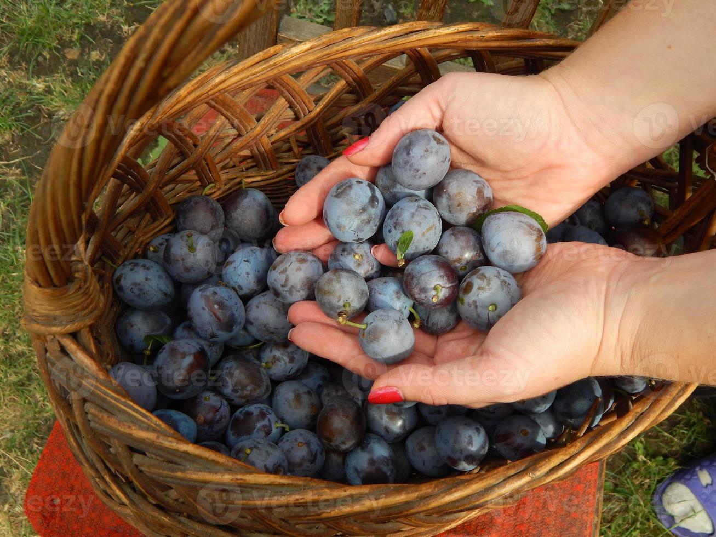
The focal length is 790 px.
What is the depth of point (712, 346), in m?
0.330
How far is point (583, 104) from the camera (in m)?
0.423
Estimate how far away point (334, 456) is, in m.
0.414
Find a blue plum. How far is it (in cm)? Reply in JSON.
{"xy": [414, 223], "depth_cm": 39.3}
